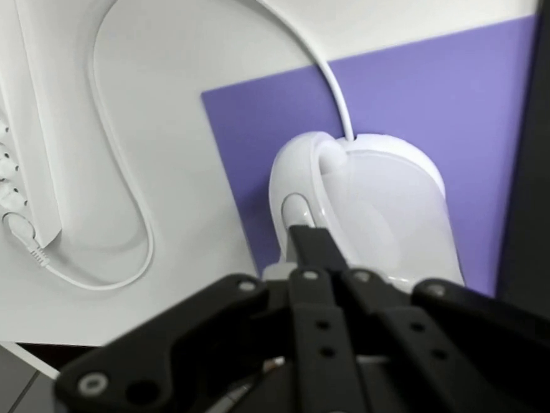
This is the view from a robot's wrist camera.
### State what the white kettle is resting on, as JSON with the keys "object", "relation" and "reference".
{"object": "white kettle", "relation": "on", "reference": "purple mat"}

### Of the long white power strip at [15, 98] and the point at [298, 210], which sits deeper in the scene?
long white power strip

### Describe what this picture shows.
A black gripper is positioned over a white electric kettle on a purple mat, with a white cord and a power strip on a white table.

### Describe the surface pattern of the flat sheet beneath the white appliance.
It is a plain, solid purple with no visible pattern.

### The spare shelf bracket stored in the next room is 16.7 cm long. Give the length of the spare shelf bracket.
16.7 cm

